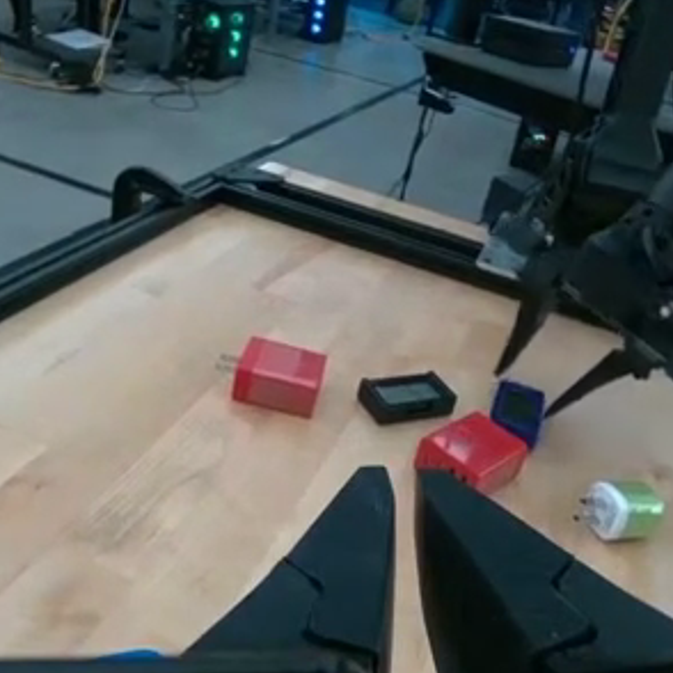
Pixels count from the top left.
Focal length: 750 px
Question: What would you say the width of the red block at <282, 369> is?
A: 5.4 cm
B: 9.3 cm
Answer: A

